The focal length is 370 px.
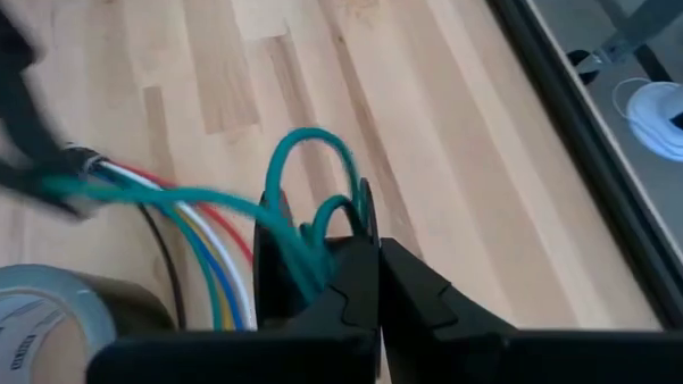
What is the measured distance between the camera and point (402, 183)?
28.1 cm

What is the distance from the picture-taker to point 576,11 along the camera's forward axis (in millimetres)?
1367

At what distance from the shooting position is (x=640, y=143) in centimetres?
119.5

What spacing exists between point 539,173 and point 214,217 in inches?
9.85

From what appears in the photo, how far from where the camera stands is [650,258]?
251 mm

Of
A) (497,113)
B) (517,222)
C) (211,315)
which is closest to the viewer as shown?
(211,315)

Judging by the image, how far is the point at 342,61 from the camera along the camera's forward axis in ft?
1.039

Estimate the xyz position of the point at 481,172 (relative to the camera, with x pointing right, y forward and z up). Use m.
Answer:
(0.109, 0.286, 0.016)

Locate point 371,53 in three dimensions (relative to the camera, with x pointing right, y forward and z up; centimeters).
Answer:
(2.6, 32.0, 12.1)

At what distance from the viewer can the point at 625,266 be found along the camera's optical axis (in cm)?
26.3

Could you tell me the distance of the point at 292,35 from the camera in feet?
1.064

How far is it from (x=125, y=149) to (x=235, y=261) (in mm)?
128

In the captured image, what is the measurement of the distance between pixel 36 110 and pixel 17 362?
0.618ft

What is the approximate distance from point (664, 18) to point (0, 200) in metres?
1.364

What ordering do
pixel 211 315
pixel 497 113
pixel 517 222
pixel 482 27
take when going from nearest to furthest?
pixel 211 315, pixel 517 222, pixel 497 113, pixel 482 27

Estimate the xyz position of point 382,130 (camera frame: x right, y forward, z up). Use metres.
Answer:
(0.033, 0.296, 0.050)

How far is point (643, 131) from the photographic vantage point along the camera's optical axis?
1.191 metres

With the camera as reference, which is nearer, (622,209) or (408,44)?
(622,209)

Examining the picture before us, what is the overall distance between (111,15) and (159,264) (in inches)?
9.26

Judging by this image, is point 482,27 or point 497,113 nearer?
point 497,113

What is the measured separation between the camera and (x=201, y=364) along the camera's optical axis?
1.34 inches

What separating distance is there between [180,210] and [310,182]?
0.096 meters
